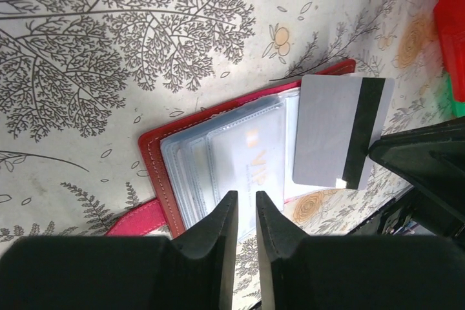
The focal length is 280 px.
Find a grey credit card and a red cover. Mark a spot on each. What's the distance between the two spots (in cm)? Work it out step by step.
Grey credit card: pixel (344, 101), depth ≈ 17.1 cm
Red cover: pixel (141, 221), depth ≈ 15.7 cm
Offset in the image plane ≈ 13.9 cm
Depth offset = 17.1 - 15.7 = 1.4 cm
Distance = √(offset in the image plane² + depth offset²) = √(13.9² + 1.4²) = 14.0 cm
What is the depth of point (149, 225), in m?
0.162
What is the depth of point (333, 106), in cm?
17.4
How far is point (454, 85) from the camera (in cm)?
27.5
